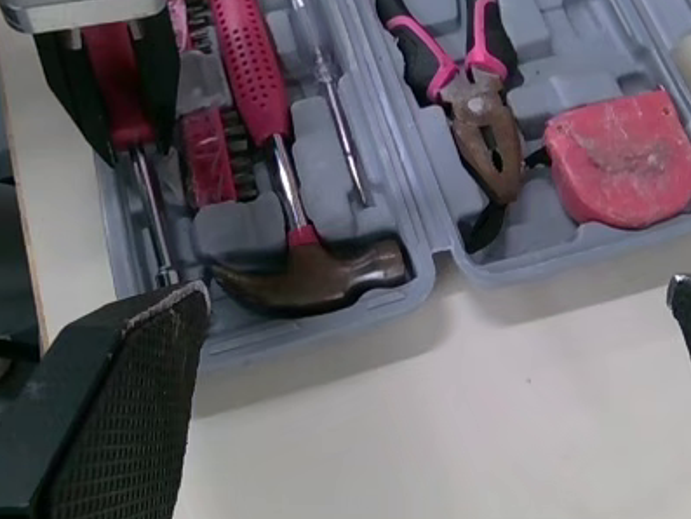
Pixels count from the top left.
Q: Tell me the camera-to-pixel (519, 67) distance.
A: 30.3 centimeters
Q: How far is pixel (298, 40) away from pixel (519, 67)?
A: 10.1 centimeters
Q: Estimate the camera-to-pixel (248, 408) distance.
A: 26.4 centimeters
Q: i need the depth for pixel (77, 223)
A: 29.6 centimeters
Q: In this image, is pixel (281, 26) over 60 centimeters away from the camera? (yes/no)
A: No
